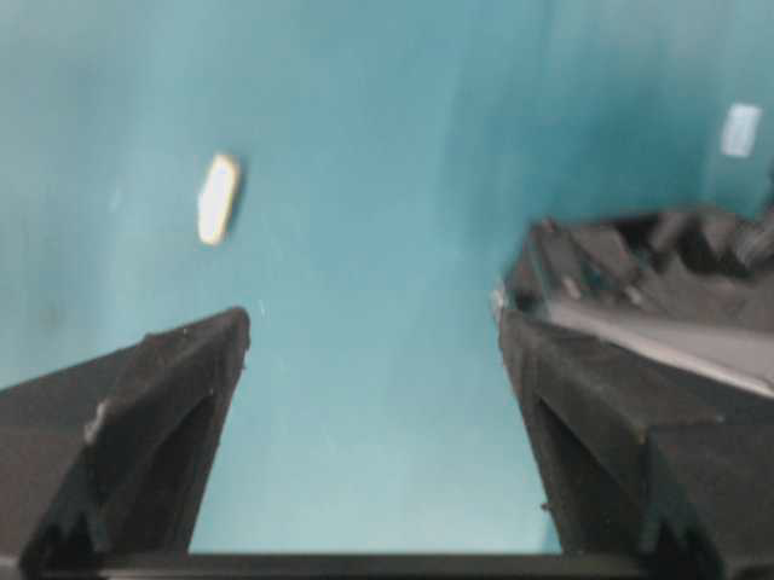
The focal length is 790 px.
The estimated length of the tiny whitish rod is thirty-one millimetres.
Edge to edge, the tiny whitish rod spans twelve millimetres.
